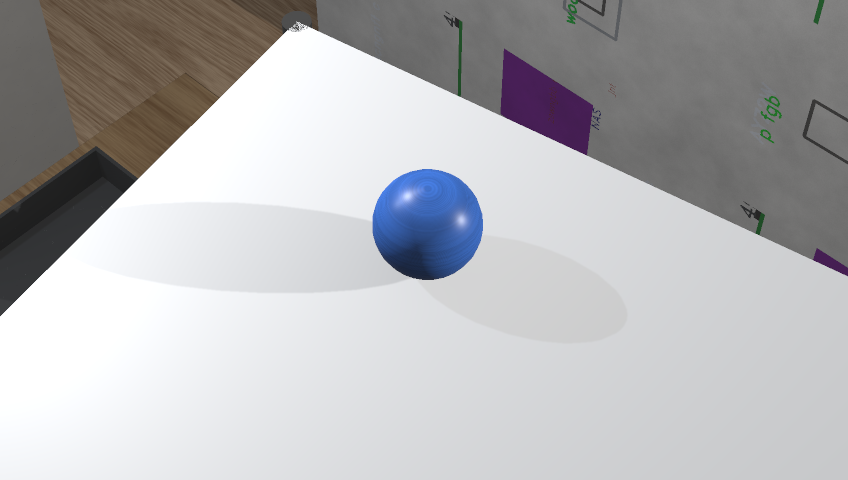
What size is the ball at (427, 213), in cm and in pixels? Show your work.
Physical size ≈ 3.9 cm
Endpoints: (427, 169), (427, 279)
Apparent size = 279 − 169 = 110 px
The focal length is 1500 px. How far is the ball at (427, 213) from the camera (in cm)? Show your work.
Depth = focal length × physical size / apparent size = 1500 × 3.9 / 110 = 53.2 cm
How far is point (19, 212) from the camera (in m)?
1.23
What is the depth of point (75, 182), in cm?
126.5
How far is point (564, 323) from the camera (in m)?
0.54
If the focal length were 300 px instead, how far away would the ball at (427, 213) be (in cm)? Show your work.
Depth = focal length × physical size / apparent size = 300 × 3.9 / 110 = 10.6 cm
